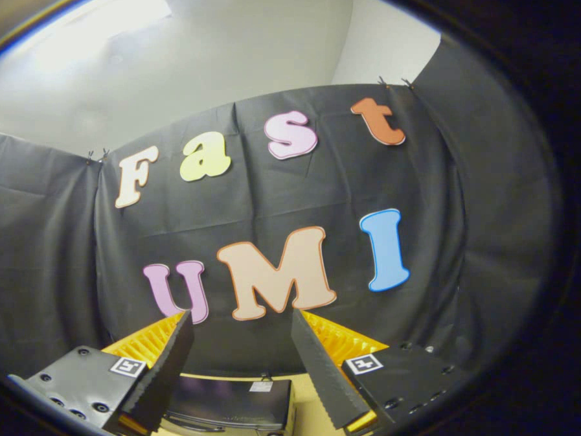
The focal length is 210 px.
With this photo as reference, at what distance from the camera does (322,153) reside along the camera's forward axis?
29.53 inches

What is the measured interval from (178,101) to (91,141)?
65.6 cm

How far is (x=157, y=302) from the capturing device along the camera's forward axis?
0.66m

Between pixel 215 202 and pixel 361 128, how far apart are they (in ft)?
2.19

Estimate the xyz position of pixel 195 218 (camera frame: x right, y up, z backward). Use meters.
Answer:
(-0.344, 0.002, -0.724)

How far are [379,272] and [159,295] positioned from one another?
82.1 centimetres

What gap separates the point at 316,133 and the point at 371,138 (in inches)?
8.77

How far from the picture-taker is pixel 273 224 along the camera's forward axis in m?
0.70

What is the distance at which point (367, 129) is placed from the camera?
0.76 metres

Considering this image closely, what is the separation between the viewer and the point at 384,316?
2.047 ft

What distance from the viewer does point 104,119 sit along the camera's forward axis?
0.77 m

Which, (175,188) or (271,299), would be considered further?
(175,188)

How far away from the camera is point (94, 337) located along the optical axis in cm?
46.6

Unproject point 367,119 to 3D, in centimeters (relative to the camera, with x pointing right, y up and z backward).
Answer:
(34.9, 47.3, -77.2)

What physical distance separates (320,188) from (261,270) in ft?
1.21

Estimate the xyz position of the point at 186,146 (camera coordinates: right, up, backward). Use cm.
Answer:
(-43.9, 37.1, -80.8)

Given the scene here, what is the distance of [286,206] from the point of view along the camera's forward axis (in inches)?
28.05

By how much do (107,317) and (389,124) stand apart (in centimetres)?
159.3

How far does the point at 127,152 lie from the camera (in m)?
0.84

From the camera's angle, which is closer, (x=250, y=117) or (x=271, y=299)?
(x=271, y=299)

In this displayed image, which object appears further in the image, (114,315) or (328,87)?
(328,87)
